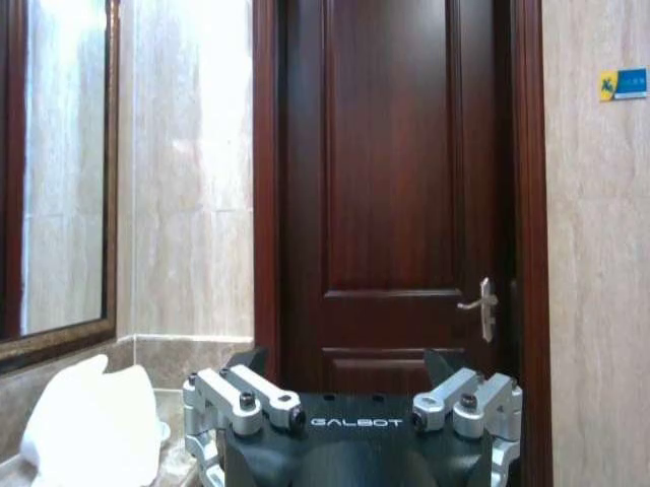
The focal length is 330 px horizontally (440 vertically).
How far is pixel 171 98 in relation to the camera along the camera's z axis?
3.388 feet

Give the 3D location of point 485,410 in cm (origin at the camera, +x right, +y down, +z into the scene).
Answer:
(5.9, 4.7, 12.5)

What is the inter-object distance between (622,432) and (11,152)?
1901 mm

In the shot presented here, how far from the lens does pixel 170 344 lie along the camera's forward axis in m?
1.00

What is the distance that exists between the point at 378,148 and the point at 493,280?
0.47 meters

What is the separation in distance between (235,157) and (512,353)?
929 mm

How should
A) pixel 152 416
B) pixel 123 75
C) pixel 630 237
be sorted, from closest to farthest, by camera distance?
pixel 152 416, pixel 630 237, pixel 123 75

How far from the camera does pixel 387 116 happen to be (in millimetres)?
1060

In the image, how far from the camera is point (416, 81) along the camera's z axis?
1.05 meters

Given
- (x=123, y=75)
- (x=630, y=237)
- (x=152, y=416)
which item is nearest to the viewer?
(x=152, y=416)

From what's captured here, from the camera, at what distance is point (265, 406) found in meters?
0.13

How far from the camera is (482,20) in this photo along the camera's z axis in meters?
1.03

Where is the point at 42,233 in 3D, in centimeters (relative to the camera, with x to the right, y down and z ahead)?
(-90.2, -2.6, 102.8)

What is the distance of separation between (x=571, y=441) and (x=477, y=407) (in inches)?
41.22

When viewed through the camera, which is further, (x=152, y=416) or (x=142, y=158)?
(x=142, y=158)

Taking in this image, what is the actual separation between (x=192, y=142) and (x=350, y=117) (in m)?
0.50

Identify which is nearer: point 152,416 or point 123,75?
point 152,416

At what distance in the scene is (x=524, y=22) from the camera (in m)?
0.93

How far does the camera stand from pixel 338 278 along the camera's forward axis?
3.488ft

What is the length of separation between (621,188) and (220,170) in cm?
113.9

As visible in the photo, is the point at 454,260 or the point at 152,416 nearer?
the point at 152,416

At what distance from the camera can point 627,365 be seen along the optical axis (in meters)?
0.89

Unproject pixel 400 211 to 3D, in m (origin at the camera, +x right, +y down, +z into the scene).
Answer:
(0.224, -0.081, 1.048)
